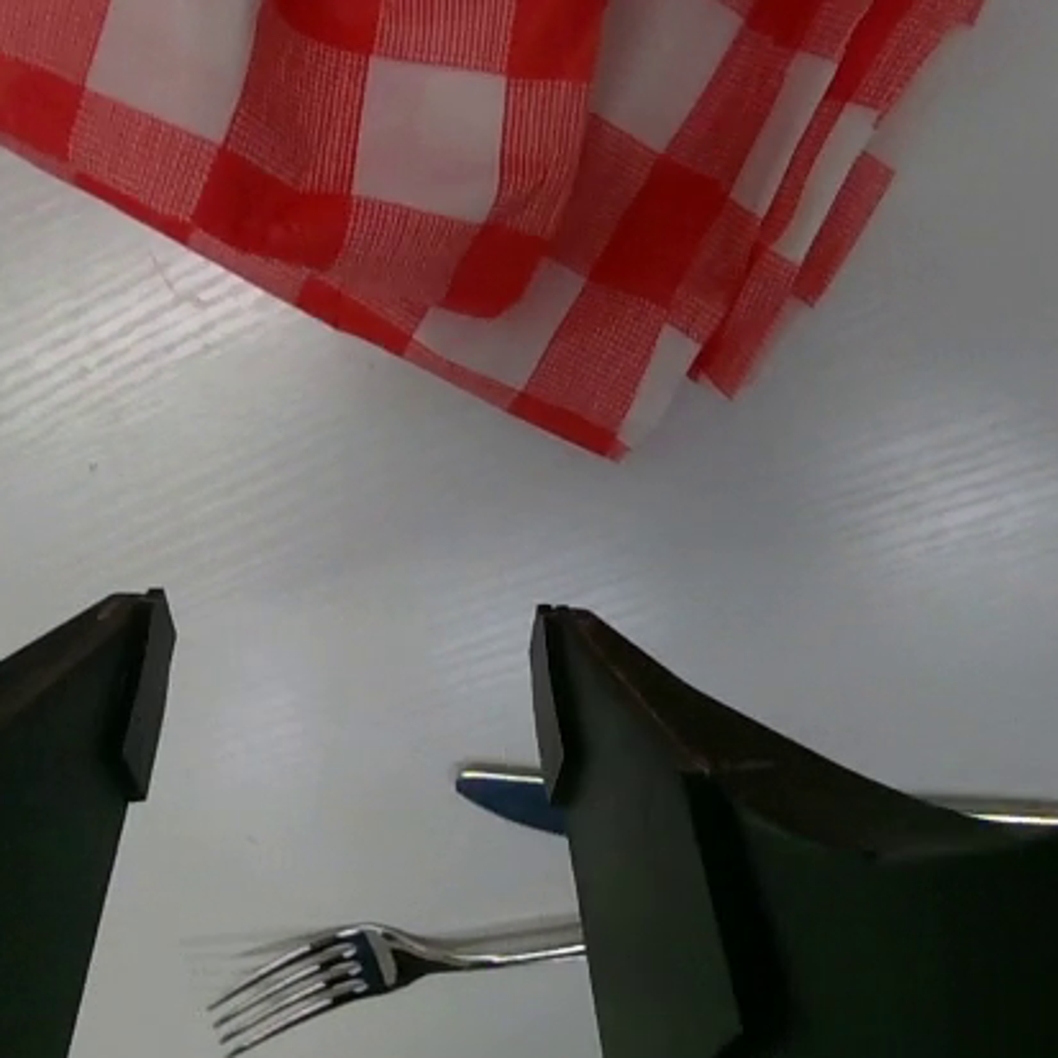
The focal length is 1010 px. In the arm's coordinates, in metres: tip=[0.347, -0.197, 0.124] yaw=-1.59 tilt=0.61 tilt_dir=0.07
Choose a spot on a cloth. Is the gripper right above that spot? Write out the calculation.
Cloth: pixel (552, 142)
Where the gripper would land: (390, 459)
Error right in the picture ≈ 0.035 m
Error up in the picture ≈ 0.073 m
Picture right, in the arm's axes = (cos(yaw), sin(yaw)) = (cos(-1.59), sin(-1.59)) = (-0.019, -1.000)
Picture up, in the arm's axes = (-sin(yaw), cos(yaw)) = (1.000, -0.019)
Move = error right × picture right + error up × picture up = 0.035 × (-0.019, -1.000) + 0.073 × (1.000, -0.019) = (0.072, -0.036) m
Target = tip + move = (0.347, -0.197) + (0.072, -0.036) = (0.419, -0.233) m
Length of the move = √(0.072² + (-0.036)²) = 0.080 m
Lined up (within 0.02 m)? 0.080 ≥ 0.02, so no
